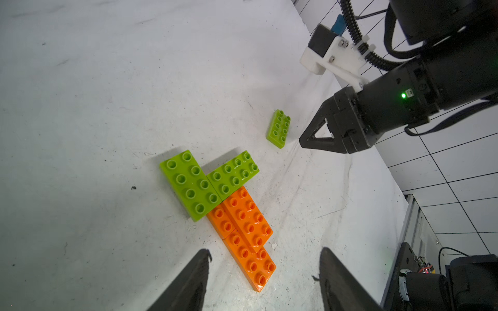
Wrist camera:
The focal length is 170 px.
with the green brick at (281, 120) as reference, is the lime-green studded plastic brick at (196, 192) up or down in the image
down

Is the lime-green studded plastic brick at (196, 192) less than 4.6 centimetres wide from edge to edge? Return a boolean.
true

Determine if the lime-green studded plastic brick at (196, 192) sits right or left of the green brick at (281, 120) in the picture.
left

